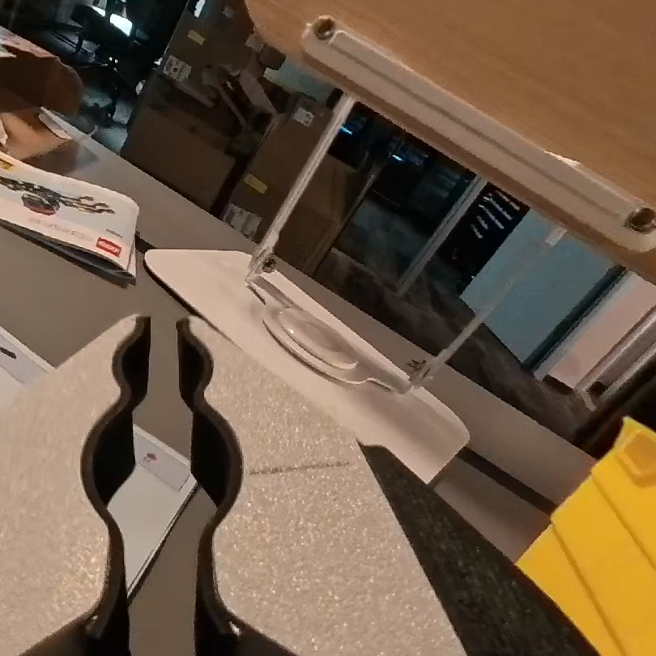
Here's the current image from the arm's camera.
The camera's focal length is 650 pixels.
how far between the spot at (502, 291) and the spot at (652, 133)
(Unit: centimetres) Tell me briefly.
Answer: 11.5 cm
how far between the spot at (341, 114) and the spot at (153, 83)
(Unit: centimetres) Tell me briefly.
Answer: 377.0 cm
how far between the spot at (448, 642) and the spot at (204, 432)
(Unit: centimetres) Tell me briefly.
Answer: 4.7 cm
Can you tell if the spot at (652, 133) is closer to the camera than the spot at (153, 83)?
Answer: Yes.
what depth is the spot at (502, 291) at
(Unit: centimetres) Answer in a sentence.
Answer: It's 46.2 cm away.
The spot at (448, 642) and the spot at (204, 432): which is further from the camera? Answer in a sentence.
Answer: The spot at (204, 432) is further away.
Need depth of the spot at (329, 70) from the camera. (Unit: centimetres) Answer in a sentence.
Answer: It's roughly 39.5 cm from the lens.
